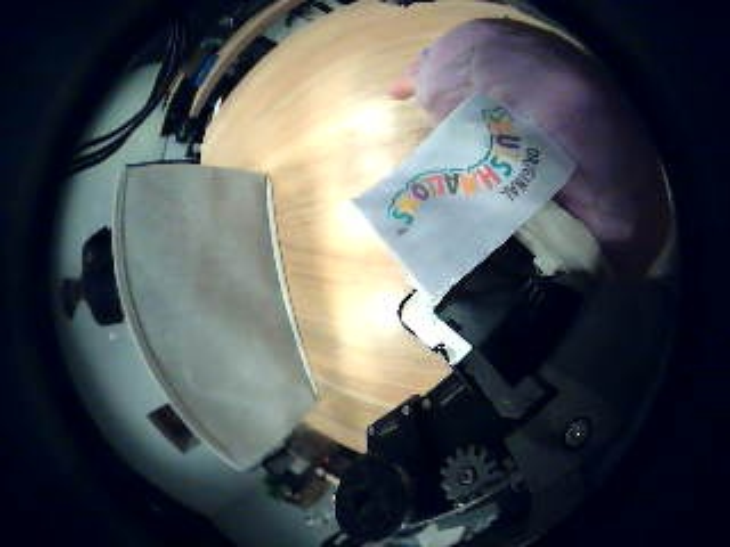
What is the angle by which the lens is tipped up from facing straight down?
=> 31°
